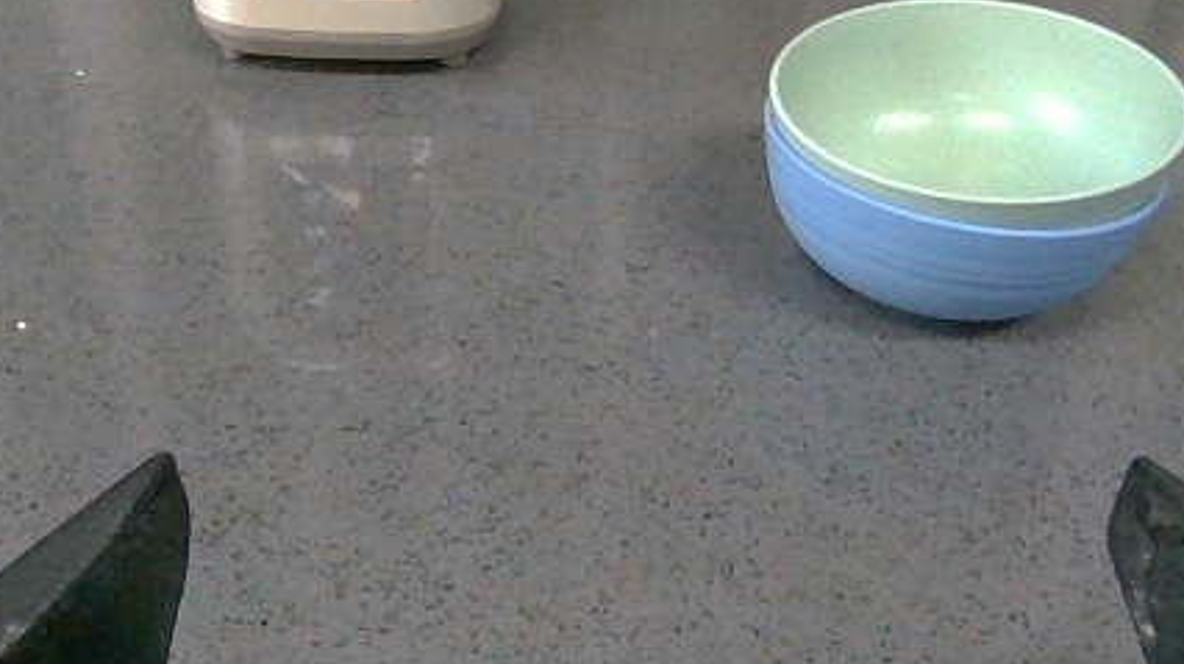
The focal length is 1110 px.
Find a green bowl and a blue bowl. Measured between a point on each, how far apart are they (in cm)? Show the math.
Green bowl: pixel (971, 109), depth: about 43.9 cm
Blue bowl: pixel (904, 259), depth: about 35.3 cm
Offset in the image plane: about 8.1 cm
Depth offset = 43.9 - 35.3 = 8.6 cm
Distance = sqrt(offset in the image plane^2 + depth offset^2) = sqrt(8.1^2 + 8.6^2) = 11.8 cm
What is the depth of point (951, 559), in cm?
29.4
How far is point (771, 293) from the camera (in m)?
0.39
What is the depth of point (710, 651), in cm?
26.6
